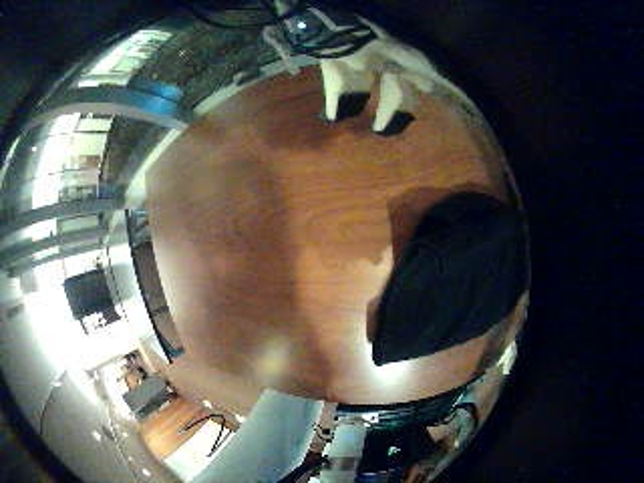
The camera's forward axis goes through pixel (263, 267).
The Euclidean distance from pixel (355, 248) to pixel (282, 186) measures 117 millimetres.
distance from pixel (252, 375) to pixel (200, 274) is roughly 252 millimetres
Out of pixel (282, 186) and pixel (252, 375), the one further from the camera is pixel (252, 375).
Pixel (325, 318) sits 191 millimetres from the camera.
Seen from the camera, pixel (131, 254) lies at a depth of 539 millimetres.
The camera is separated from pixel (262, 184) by 189 millimetres.
